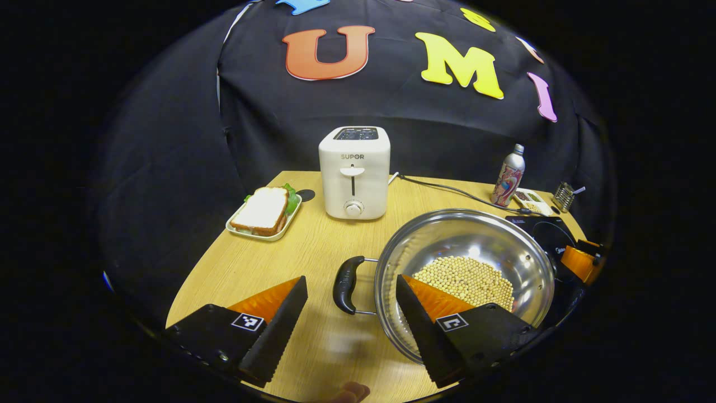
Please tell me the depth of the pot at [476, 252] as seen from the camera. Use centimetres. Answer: Approximately 23.1 cm.
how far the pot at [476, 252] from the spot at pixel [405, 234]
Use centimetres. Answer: Approximately 13.9 cm.
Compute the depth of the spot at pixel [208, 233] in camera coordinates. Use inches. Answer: Approximately 18.9 in.
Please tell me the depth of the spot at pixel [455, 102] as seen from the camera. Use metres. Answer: Approximately 0.438 m.
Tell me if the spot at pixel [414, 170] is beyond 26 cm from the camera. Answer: Yes.
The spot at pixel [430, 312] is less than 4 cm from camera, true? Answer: No.
